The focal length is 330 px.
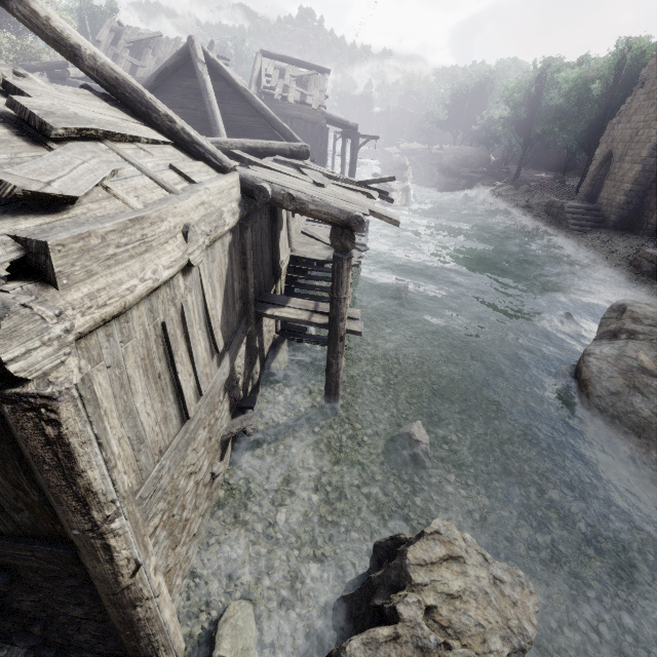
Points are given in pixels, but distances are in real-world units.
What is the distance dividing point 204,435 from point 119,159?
419 centimetres

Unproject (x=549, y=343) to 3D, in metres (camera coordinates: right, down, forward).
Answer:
(8.82, 0.59, 13.10)

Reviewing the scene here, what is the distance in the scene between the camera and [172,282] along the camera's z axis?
13.9 feet

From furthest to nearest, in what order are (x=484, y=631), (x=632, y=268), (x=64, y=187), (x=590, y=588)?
(x=632, y=268), (x=590, y=588), (x=484, y=631), (x=64, y=187)

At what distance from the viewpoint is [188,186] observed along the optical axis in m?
4.76

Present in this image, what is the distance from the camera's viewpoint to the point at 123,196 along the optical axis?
11.8 feet

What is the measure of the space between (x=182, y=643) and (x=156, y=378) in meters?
3.88

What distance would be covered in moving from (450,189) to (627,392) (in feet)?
131

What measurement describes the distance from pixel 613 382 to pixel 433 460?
18.0ft

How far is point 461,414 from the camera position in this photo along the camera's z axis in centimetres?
959

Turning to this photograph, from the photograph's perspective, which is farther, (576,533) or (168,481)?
(576,533)

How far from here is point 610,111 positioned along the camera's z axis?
28953 millimetres

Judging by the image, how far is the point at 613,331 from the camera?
9945 millimetres

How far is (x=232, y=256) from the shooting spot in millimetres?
6246

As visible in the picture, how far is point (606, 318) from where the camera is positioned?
1047 centimetres

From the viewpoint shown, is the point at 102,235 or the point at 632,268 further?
the point at 632,268

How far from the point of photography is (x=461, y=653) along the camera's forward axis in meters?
3.97

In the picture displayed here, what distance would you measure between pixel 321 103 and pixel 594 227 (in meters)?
21.9

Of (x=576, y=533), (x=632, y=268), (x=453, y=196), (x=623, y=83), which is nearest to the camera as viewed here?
(x=576, y=533)

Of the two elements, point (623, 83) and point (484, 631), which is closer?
point (484, 631)

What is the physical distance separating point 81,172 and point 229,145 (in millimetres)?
6471

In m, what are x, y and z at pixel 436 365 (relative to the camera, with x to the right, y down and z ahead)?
(3.76, 1.30, 11.39)

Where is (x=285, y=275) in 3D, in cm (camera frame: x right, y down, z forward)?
(-149, -184, 1145)
